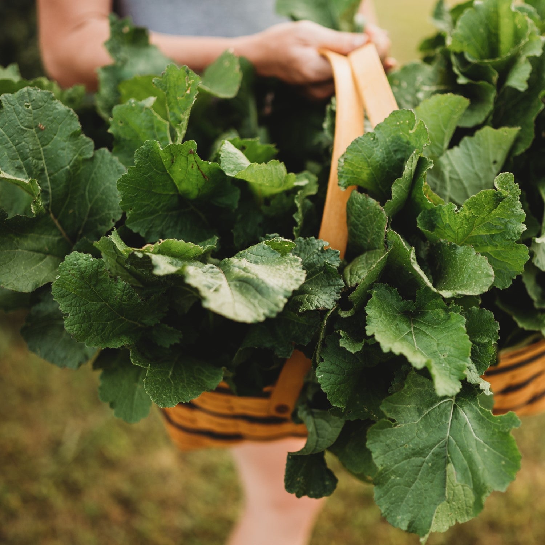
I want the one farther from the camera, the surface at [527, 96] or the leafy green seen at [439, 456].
surface at [527, 96]
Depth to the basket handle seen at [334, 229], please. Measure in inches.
26.2
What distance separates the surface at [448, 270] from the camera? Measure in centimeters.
63.1
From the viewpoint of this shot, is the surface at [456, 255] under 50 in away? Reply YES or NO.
YES
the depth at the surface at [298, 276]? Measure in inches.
22.8
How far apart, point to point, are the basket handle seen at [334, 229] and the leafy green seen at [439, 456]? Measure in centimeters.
19.8
